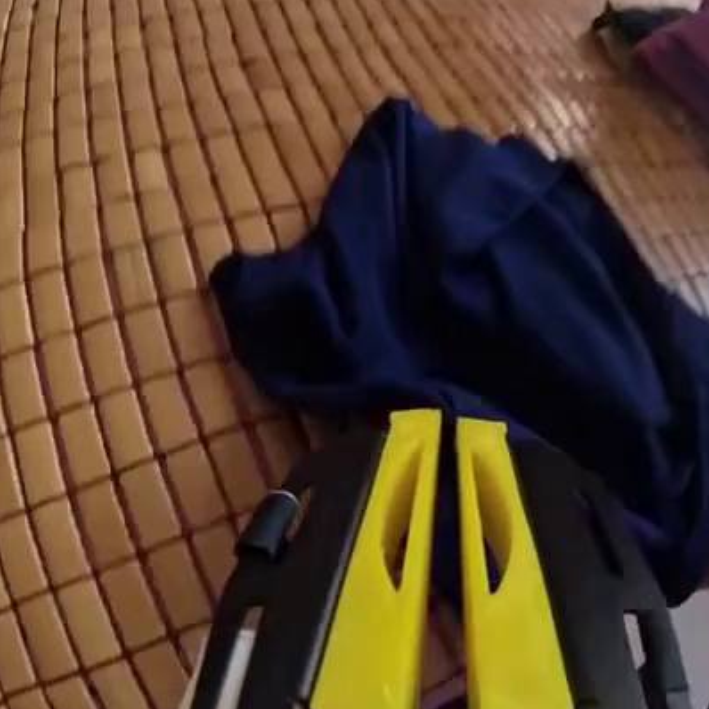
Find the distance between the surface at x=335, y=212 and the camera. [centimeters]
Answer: It's about 33.8 cm away.
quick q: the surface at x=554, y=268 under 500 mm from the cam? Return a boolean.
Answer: true
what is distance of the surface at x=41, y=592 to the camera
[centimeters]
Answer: 24.7 cm, roughly.
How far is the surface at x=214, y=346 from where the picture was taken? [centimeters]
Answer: Depth: 32.4 cm.
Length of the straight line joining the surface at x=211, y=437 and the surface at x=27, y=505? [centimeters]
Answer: My estimate is 12.3 cm.
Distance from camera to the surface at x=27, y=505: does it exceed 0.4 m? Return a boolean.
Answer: false
